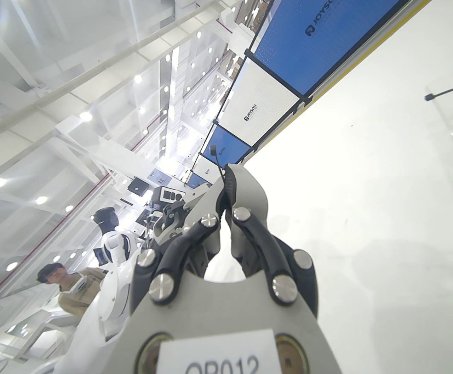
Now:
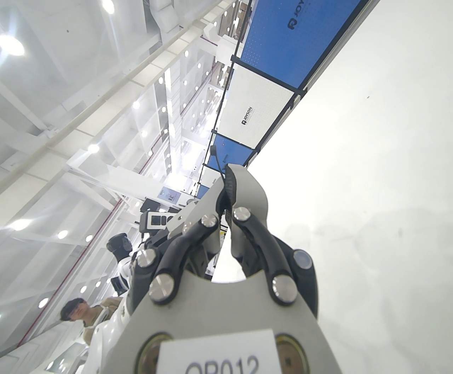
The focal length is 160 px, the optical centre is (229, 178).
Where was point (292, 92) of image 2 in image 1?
[297, 98]
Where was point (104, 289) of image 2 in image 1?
[78, 261]
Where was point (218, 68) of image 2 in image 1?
[229, 56]
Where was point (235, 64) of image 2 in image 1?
[247, 58]
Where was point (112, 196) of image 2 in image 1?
[99, 169]
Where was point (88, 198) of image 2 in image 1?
[73, 167]
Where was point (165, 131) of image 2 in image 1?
[164, 111]
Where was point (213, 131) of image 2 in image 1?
[214, 121]
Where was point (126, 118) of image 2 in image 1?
[126, 90]
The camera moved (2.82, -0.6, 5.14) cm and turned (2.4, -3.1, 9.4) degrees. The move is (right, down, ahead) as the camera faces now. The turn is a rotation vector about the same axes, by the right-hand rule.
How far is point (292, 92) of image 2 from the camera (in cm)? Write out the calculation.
Same point in image 1: (297, 98)
Lens distortion: small
With the camera's turn undone = (297, 98) rotated by (-2.4, 3.1, -9.4) degrees = (292, 94)
Parallax in y = 94 - 92 = 2 px, too small to triangulate
Estimated depth ~ 228.2 cm
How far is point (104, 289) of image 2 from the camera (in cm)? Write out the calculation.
Same point in image 1: (78, 261)
Lens distortion: too large to triangulate
Estimated depth ~ 770.1 cm
